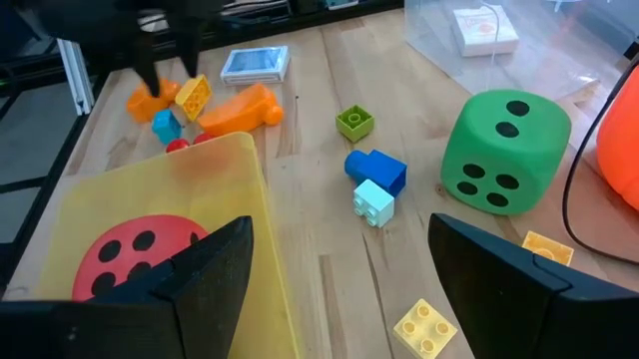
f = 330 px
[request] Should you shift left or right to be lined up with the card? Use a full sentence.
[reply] Aligning the TCP with the card requires a shift to the left.
